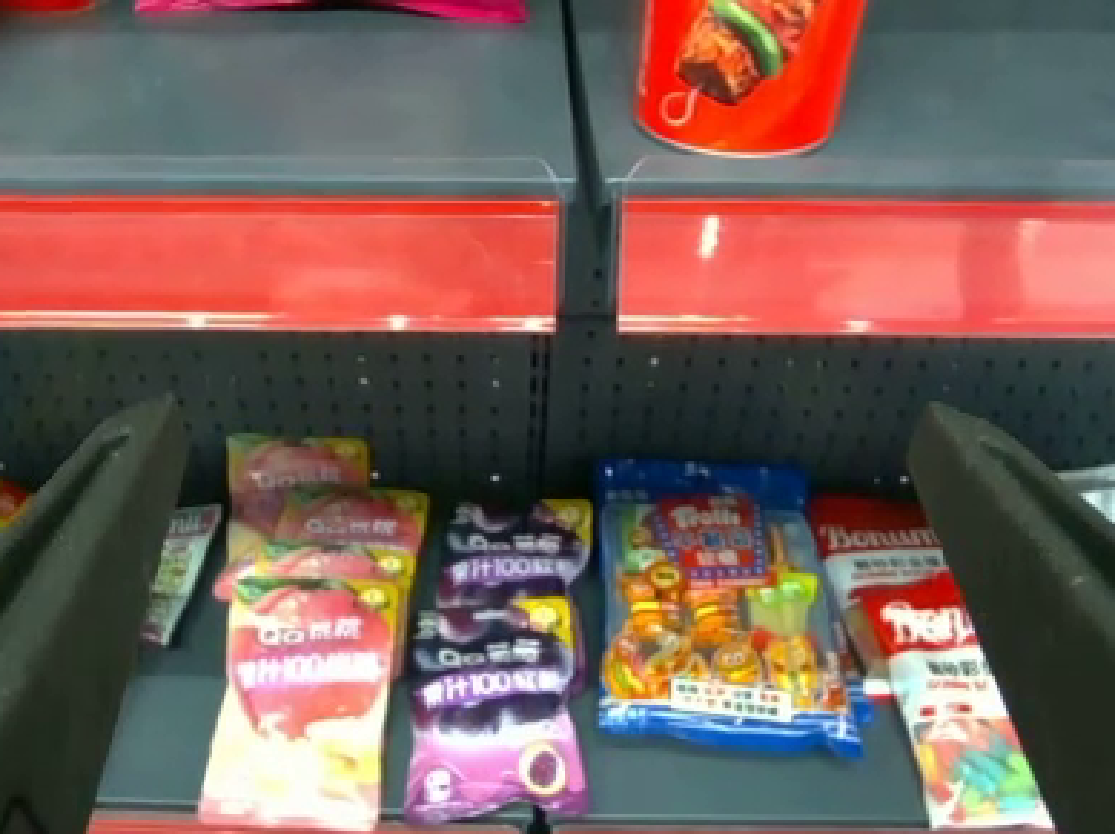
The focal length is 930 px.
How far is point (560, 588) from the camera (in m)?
0.66
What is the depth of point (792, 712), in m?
0.58
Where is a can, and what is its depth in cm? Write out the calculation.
Location: (755, 10)
Opposite edges: (643, 48), (852, 48)
Apparent span = 852 - 643 = 209 px
Real span ≈ 6.3 cm
Distance = focal length · real span / apparent span = 930 · 6.3 / 209 = 28.0 cm
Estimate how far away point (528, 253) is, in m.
0.28
